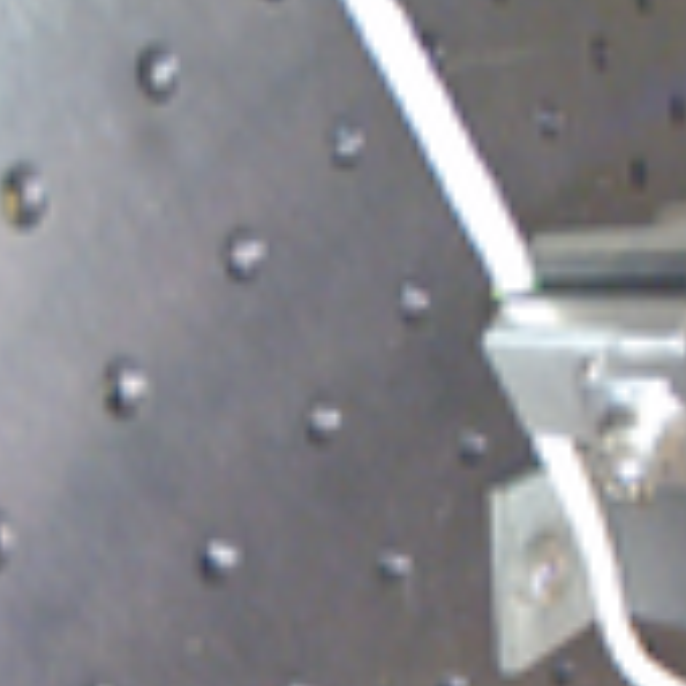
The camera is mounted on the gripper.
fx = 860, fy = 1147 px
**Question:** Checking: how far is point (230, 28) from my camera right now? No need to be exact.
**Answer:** 13 cm

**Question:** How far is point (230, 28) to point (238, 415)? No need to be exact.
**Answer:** 4 cm

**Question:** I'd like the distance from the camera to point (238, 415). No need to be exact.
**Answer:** 13 cm

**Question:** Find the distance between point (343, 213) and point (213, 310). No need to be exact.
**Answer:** 3 cm

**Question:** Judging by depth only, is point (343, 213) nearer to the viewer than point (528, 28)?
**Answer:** yes

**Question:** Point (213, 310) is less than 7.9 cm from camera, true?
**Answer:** no

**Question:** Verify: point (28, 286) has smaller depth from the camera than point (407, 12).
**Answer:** yes

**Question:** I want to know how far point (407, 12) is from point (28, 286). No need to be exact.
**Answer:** 8 cm

